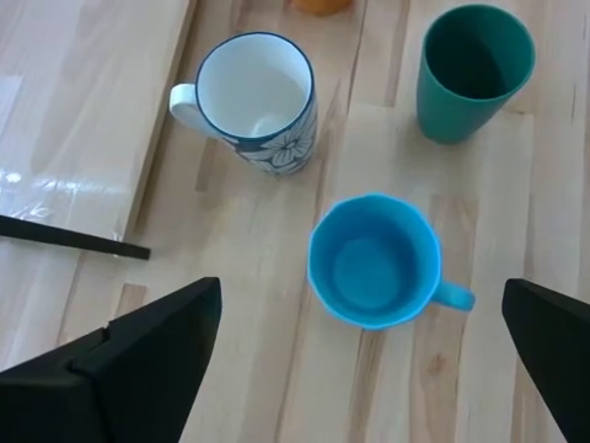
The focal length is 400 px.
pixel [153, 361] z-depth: 75 mm
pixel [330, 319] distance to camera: 343 mm
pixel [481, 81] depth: 333 mm
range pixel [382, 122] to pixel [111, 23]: 270 mm
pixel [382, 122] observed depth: 375 mm
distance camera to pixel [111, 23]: 385 mm
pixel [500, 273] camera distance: 330 mm
